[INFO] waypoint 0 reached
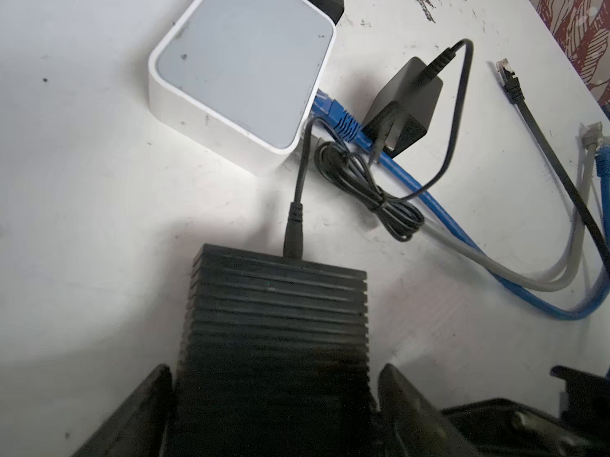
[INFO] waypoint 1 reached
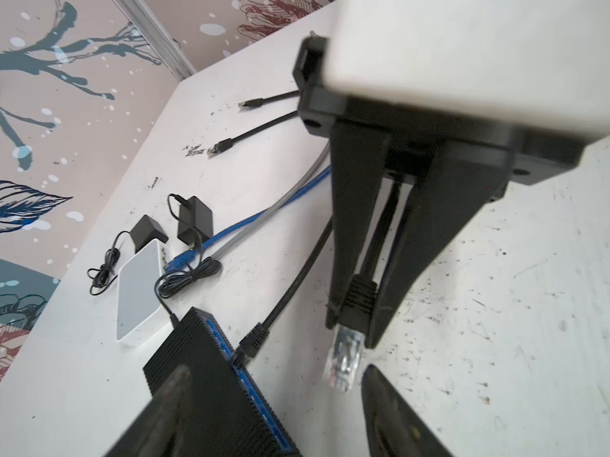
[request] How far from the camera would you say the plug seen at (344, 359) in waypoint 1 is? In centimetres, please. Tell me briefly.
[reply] About 11.2cm.
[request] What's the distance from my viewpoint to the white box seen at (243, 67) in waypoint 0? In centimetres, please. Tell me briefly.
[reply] The white box seen at (243, 67) in waypoint 0 sits about 12.1cm away.
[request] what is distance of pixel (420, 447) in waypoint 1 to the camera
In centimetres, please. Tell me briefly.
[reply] Pixel (420, 447) in waypoint 1 sits about 6.6cm away.
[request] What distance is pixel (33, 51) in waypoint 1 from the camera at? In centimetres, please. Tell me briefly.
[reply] Looks like 44.4cm.
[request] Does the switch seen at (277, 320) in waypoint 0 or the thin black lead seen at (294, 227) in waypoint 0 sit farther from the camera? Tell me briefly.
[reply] The more distant is the thin black lead.
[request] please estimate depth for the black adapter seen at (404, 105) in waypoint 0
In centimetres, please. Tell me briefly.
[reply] I'd say 15.0cm.
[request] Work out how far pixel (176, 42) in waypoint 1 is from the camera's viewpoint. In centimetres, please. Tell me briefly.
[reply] Around 66.6cm.
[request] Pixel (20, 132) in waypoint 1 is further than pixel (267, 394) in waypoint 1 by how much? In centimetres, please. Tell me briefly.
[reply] Roughly 22.7cm.
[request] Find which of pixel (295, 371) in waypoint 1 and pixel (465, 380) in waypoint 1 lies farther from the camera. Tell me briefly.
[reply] Pixel (295, 371) in waypoint 1 is farther.
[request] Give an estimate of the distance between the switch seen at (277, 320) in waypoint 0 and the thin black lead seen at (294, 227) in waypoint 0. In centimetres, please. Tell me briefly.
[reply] My estimate is 3.8cm.
